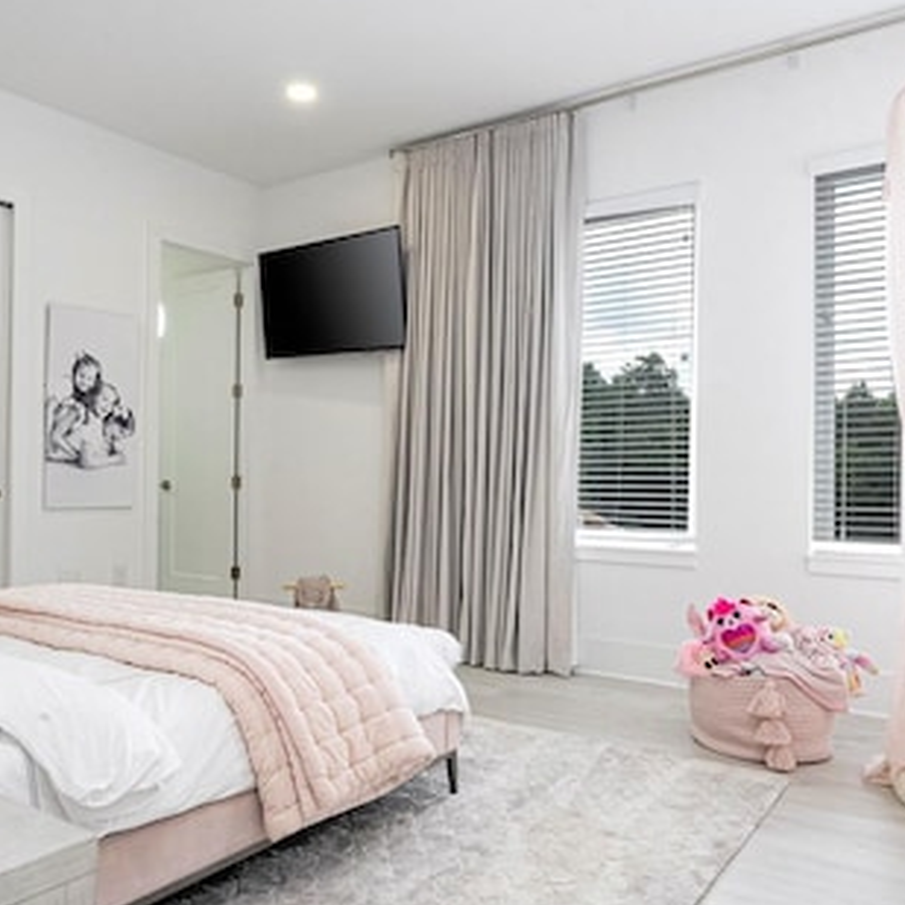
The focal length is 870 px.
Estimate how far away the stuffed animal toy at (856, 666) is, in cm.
328.4
